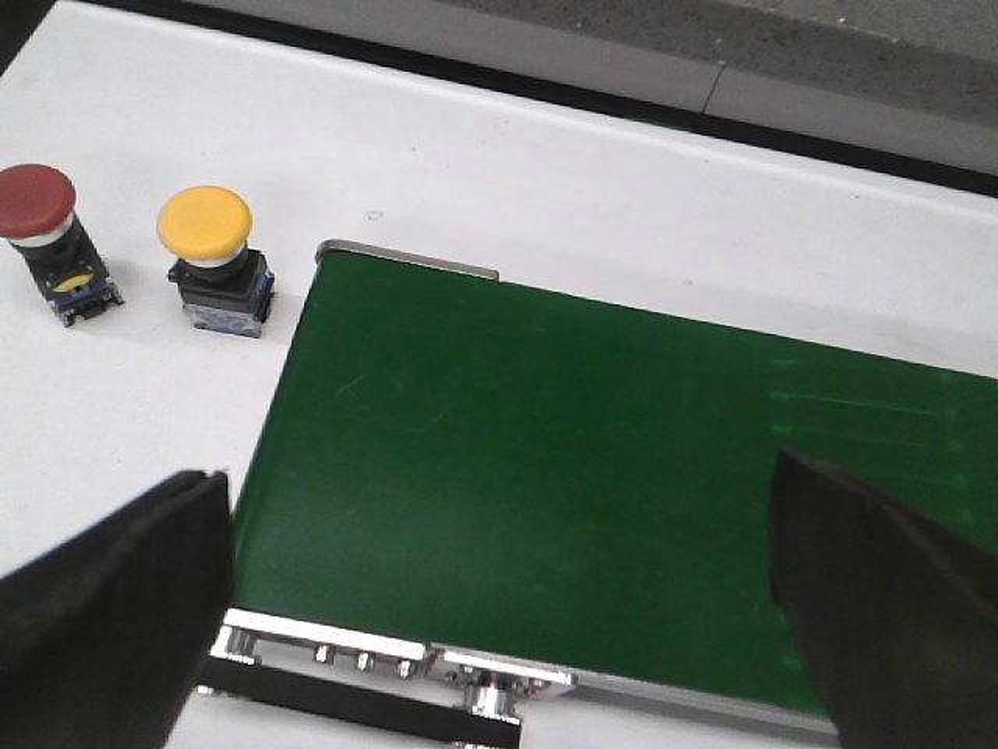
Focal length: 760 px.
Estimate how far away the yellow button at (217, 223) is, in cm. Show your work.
Physical size ≈ 3.7 cm
Edge pixels: (158, 223), (251, 223)
Size in the image = 251 - 158 = 93 px
Distance = focal length * physical size / size in the image = 760 * 3.7 / 93 = 30.2 cm
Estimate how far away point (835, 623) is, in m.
0.088
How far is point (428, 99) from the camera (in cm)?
47.7
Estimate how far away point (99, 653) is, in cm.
6.9
